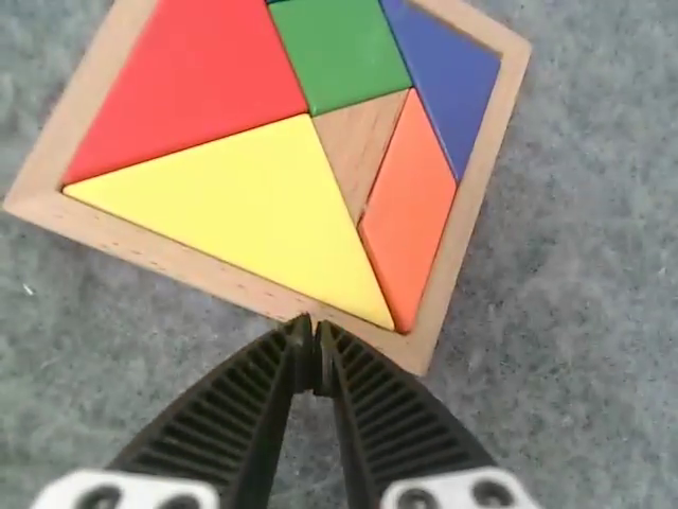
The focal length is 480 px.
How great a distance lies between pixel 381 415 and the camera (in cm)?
9.3

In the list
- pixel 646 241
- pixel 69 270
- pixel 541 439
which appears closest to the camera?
pixel 69 270

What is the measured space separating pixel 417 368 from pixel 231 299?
0.060 metres

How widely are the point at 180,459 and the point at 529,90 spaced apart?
0.161 metres

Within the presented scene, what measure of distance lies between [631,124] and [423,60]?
0.088 m

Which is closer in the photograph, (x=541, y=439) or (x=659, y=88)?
(x=541, y=439)

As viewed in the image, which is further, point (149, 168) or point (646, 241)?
point (646, 241)

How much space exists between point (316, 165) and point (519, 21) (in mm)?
97

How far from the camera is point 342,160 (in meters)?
0.146

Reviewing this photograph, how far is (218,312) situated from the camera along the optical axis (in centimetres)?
13.6

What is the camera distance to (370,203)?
148 mm

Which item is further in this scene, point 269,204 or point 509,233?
point 509,233

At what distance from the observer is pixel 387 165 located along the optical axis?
0.151m

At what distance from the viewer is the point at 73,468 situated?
0.402ft

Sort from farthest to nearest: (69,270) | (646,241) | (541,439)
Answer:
(646,241) → (541,439) → (69,270)

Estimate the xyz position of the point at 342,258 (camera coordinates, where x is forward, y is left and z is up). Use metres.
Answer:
(0.142, -0.003, -0.003)

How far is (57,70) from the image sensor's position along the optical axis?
0.132 metres

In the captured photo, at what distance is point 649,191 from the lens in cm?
18.2

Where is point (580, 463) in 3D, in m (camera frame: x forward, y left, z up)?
(0.161, -0.082, -0.072)

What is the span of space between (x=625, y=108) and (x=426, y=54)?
0.274ft

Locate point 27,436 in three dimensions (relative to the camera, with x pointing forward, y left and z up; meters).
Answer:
(0.121, 0.077, -0.047)

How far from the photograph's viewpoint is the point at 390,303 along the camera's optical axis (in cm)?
14.5
